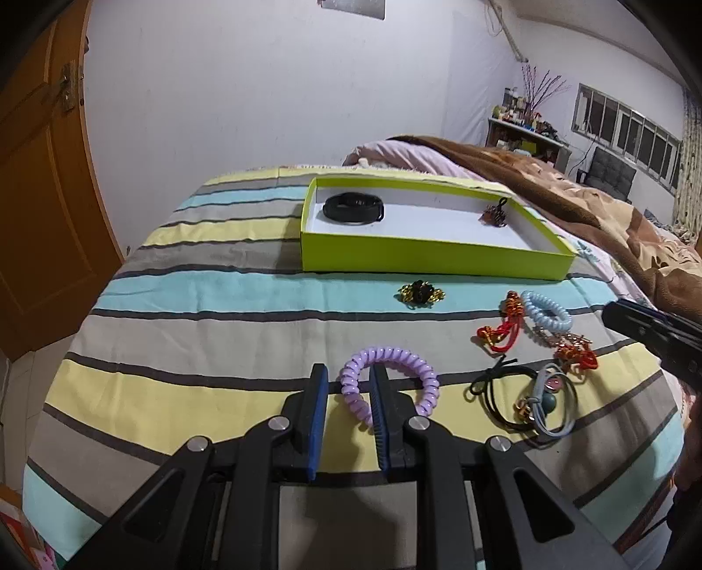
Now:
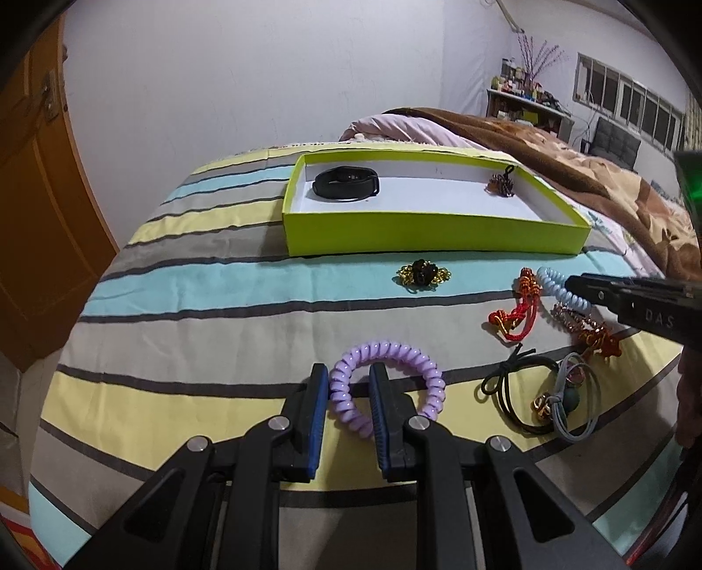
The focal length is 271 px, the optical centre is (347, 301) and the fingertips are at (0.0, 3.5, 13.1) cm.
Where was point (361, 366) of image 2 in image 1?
[367, 367]
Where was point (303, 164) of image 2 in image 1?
[314, 187]
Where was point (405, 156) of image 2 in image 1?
[407, 185]
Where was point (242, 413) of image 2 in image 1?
[260, 405]
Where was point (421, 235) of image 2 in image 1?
[420, 259]
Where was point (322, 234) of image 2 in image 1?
[334, 253]
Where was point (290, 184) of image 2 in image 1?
[305, 205]
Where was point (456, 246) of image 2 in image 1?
[451, 270]
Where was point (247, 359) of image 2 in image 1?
[265, 358]
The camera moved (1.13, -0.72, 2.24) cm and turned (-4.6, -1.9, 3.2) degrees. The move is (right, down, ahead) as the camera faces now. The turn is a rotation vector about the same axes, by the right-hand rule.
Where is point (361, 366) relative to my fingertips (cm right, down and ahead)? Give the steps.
In image 1: (367, 367)
Lens distortion: small
Corrected for the turn = (367, 367) rotated by (4.6, 1.9, -3.2) degrees = (379, 343)
Parallax in y = 343 - 366 = -23 px
Pixels from centre = 343 - 301 = 42 px
Depth = (focal length × move down - pixels from centre × move ahead) / parallax = (271 × (-0.72) - 42 × 2.24) / (-23) = (-195.12 - 94.08) / (-23) = -289.2 / (-23) = 12.6 cm
Right of the camera = (x - centre x) × depth / focal length = (361 - 347) × 12.6 / 271 = 0.7 cm
Down from the camera = (y - centre y) × depth / focal length = (366 - 301) × 12.6 / 271 = 3.0 cm
From the fingertips = (right, down, depth) - fingertips = (0.7, 3.0, 12.6) - (0.0, 3.5, 13.1) = (0.7, -0.5, -0.5) cm
If I closed now, would that point be between the fingertips? yes
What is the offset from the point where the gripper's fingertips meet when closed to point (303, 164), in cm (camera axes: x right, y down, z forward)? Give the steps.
In image 1: (314, 187)
Lens distortion: too large to triangulate
Depth by eye ≈ 26.1 cm
Right of the camera ≈ -4.7 cm
Down from the camera ≈ -14.7 cm
From the fingertips = (right, down, depth) - fingertips = (-4.7, -14.7, 26.1) - (0.0, 3.5, 13.1) = (-4.7, -18.2, 13.0) cm
If I closed now, would that point be between the fingertips? no
